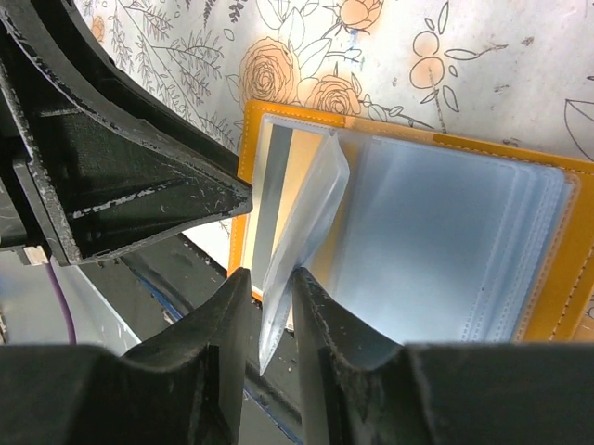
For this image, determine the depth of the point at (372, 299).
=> Estimated at 0.170m.
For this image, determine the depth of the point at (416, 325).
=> Estimated at 0.160m.
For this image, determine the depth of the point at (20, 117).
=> Estimated at 0.127m.
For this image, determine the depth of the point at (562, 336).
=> Estimated at 0.133m.
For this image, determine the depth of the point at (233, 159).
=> Estimated at 0.208m.
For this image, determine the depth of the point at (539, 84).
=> Estimated at 0.130m.
